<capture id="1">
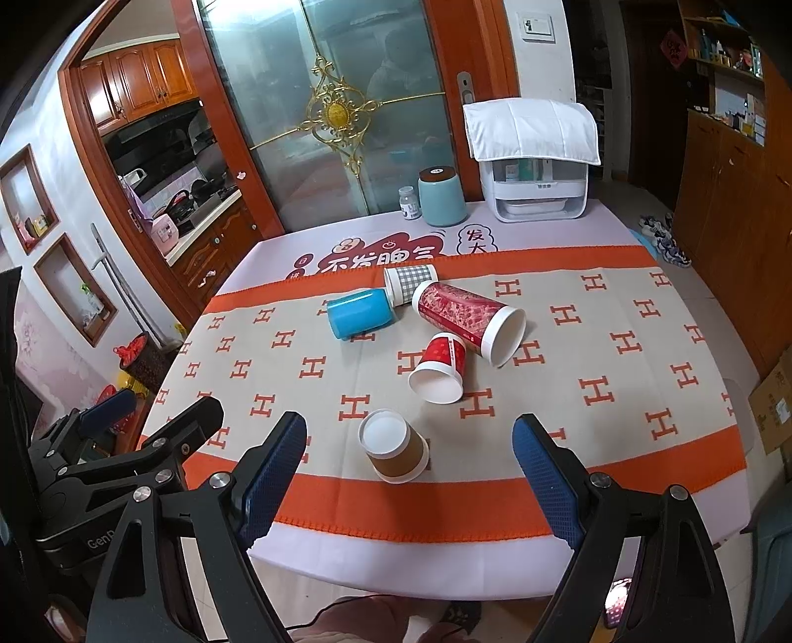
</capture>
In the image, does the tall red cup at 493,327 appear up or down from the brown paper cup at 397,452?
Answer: up
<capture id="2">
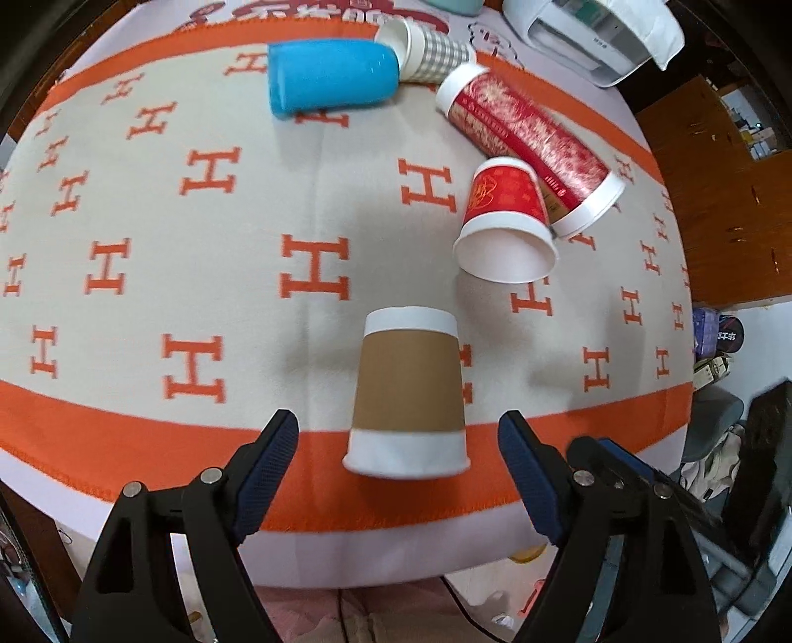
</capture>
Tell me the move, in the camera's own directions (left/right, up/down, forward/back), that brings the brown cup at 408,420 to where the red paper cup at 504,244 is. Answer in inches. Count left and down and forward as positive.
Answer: [-2.7, -4.0, 2.0]
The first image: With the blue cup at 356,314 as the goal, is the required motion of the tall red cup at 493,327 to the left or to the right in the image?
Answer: left
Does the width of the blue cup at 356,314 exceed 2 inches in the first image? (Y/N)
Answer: Y
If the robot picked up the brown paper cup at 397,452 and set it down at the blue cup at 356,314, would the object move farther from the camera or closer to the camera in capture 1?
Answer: farther
